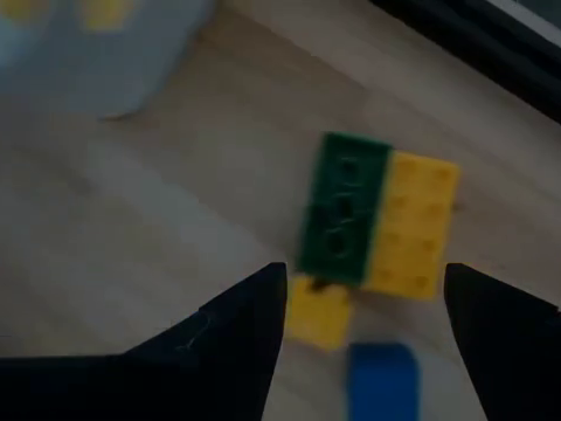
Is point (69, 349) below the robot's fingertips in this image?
Yep

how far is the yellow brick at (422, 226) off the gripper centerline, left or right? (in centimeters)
3.0 to the right

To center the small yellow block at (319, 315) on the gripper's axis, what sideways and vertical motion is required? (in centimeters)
1.6 to the left, 4.1 down

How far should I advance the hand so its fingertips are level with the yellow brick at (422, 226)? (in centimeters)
6.2

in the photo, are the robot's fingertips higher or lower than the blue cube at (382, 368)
Higher

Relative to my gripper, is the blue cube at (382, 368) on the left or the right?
right

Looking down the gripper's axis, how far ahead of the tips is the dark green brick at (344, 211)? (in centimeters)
6.5

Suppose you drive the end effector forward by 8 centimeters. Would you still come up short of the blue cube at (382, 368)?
Nope

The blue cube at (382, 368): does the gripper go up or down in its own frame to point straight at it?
down

